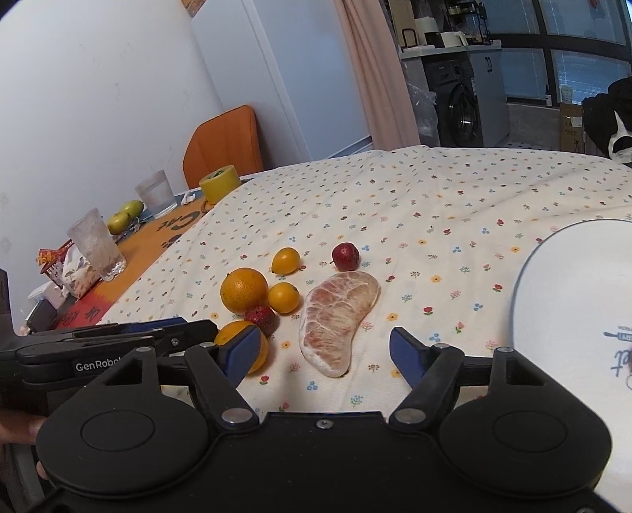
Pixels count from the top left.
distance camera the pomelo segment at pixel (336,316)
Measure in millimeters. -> 201 mm
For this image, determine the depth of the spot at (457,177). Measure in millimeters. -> 337 mm
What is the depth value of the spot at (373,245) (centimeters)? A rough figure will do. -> 28 cm
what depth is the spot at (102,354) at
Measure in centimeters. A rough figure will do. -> 11 cm
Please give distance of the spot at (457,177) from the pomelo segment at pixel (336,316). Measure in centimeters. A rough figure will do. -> 25 cm
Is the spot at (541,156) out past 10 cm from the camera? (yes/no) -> Yes
